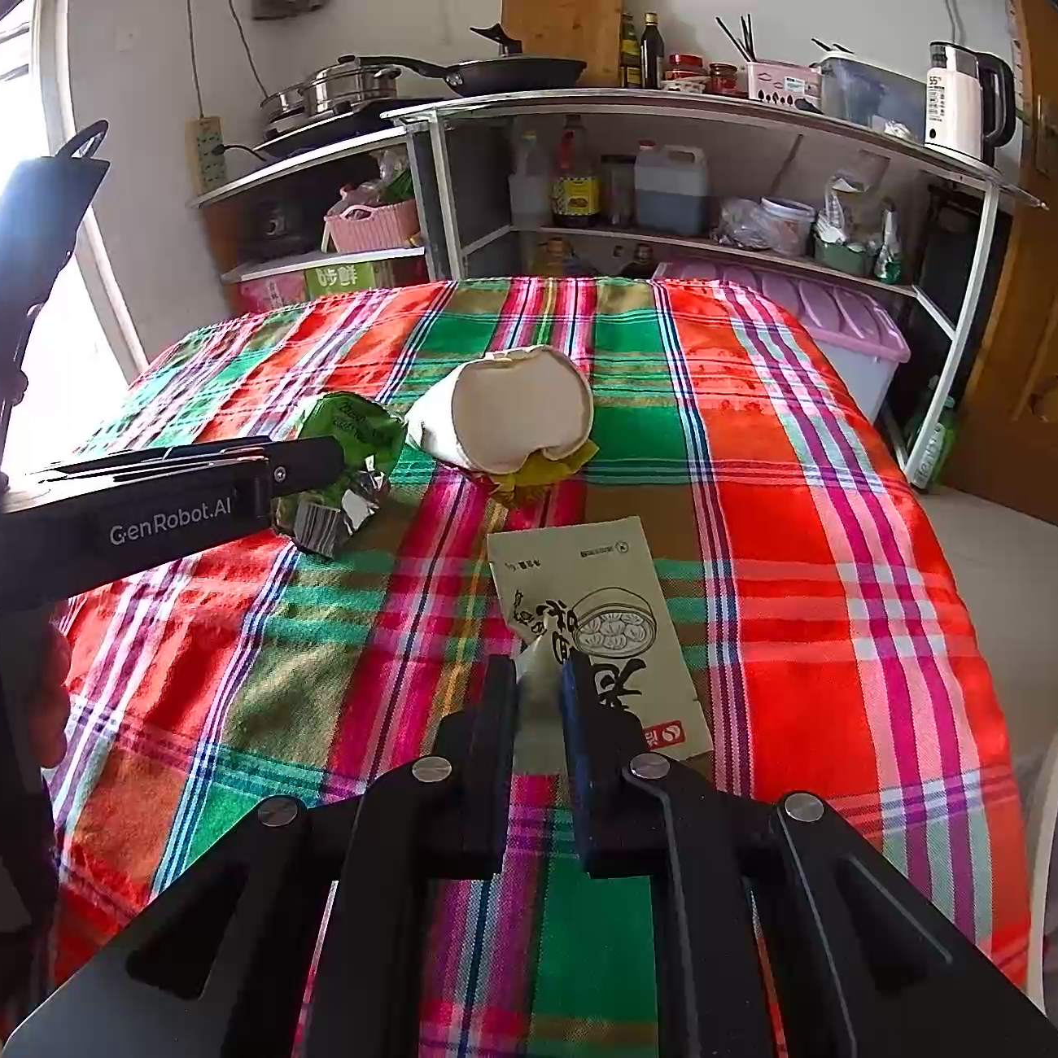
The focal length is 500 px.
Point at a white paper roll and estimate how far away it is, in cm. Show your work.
Location: (504, 416)
Opposite edges: (480, 358), (515, 472)
Apparent span = √((515 - 480)² + (472 - 358)²) = 119 px
Real span ≈ 3.9 cm
Depth = focal length × real span / apparent span = 500 × 3.9 / 119 = 16.4 cm
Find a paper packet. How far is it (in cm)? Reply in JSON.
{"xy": [594, 603], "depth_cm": 14.9}
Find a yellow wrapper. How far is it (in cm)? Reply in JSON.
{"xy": [545, 469], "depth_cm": 16.6}
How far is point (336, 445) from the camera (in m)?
0.171
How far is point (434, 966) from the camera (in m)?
0.088
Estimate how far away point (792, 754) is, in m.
0.118
